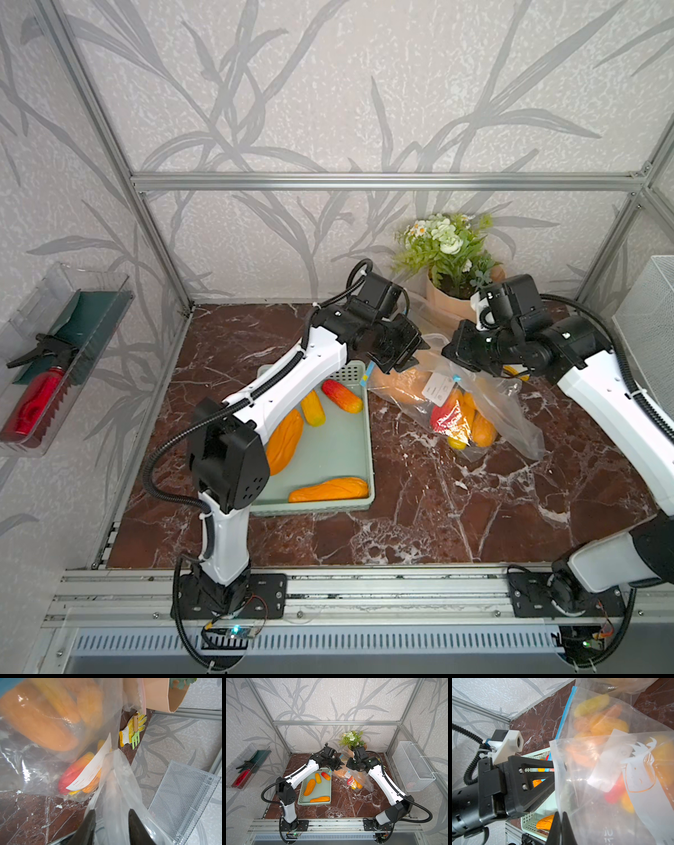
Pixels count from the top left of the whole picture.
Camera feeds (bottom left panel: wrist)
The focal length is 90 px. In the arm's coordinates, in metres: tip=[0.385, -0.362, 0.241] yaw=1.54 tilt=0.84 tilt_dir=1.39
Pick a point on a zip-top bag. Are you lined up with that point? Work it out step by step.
Zip-top bag: pixel (7, 750)
Where the gripper would land, going straight down: (41, 747)
Gap right in the image ≈ -0.054 m
Gap up in the image ≈ 0.011 m (measured parallel to the ground, though from here the point appears below the landing spot)
Image right, in the arm's axes = (cos(yaw), sin(yaw)) = (cos(1.54), sin(1.54)) = (0.031, 1.000)
Image up, in the arm's axes = (-sin(yaw), cos(yaw)) = (-1.000, 0.031)
Move = gap right × image right + gap up × image up = -0.054 × (0.031, 1.000) + 0.011 × (-1.000, 0.031) = (-0.013, -0.054) m
Target = tip + move = (0.385, -0.362) + (-0.013, -0.054) = (0.372, -0.416) m
Distance to move = √((-0.013)² + (-0.054)²) = 0.056 m
Lined up (within 0.02 m)? 0.056 ≥ 0.02, so no
